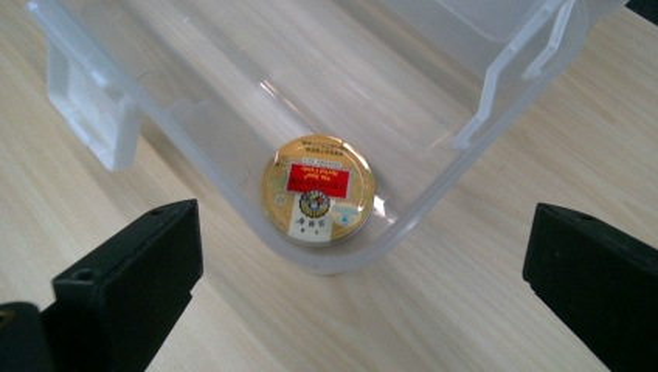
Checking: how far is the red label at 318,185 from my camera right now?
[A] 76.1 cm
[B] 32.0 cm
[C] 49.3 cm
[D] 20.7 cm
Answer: D
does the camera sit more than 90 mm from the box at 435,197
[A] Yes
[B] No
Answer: A
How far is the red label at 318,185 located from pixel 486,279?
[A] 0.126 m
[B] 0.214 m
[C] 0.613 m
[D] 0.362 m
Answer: A
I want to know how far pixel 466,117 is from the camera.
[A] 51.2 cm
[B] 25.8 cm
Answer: B
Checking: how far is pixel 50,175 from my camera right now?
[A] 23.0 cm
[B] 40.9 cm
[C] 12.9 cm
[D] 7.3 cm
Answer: A
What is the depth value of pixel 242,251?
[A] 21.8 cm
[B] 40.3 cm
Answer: A
